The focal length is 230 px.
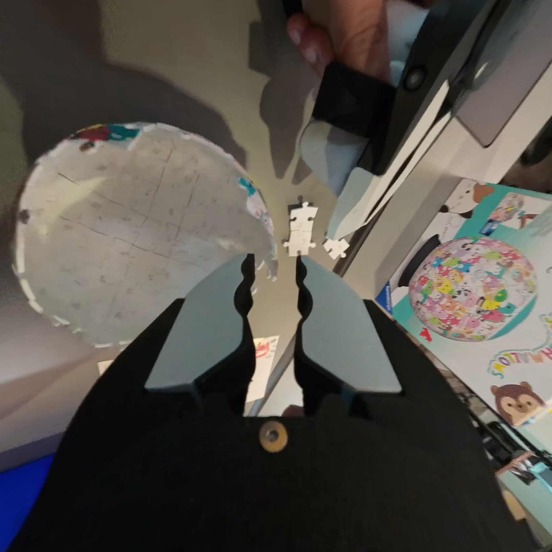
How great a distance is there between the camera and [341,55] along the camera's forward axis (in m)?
0.106

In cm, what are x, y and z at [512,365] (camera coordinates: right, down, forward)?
(22.3, 8.5, 21.9)

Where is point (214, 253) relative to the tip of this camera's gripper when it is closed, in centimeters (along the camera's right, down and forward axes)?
(-5.3, -0.9, 5.7)

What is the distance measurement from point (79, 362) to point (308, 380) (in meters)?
0.278

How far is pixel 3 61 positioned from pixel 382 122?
0.203m

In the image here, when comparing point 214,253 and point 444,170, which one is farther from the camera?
point 444,170

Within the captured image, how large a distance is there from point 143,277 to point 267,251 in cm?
11.2

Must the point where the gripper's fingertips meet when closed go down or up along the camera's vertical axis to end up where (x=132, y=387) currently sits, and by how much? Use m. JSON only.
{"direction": "down", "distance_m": 0.040}

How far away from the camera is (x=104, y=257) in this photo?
0.534 feet

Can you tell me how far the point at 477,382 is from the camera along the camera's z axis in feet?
0.779

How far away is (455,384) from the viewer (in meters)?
3.169

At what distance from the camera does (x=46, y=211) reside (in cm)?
10.9

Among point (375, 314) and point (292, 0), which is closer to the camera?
point (375, 314)

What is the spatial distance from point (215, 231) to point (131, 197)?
6.2 cm

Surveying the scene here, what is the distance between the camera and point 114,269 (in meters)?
0.168

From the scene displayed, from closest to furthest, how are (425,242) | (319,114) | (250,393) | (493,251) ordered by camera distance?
(319,114)
(493,251)
(425,242)
(250,393)

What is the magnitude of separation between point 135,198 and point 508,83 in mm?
375

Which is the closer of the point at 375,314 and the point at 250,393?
the point at 375,314

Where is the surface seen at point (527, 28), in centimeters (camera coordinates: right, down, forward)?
(23.1, -22.8, 21.3)

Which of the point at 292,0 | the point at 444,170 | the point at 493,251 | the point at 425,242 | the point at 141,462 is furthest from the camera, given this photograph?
the point at 425,242

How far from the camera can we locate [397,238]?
12.03 inches

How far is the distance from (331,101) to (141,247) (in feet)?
0.541

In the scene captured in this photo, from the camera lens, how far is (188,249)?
0.199 metres

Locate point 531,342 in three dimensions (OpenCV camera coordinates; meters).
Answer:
(0.232, 0.060, 0.211)

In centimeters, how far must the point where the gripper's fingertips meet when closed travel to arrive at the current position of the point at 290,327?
20.2

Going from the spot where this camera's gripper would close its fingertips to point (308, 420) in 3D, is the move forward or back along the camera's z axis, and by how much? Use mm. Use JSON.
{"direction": "back", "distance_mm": 91}

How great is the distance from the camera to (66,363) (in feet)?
0.772
